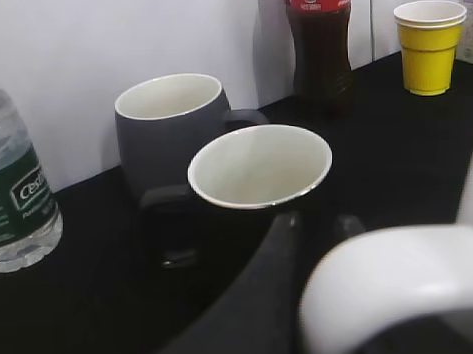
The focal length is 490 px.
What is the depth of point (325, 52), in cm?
45.6
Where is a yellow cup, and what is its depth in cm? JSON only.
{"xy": [427, 46], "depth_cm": 48.5}
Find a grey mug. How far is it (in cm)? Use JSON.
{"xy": [170, 131], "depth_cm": 33.4}
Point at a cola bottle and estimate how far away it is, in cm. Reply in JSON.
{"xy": [315, 7], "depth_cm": 43.6}
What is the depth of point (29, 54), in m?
0.371
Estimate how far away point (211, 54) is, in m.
0.466
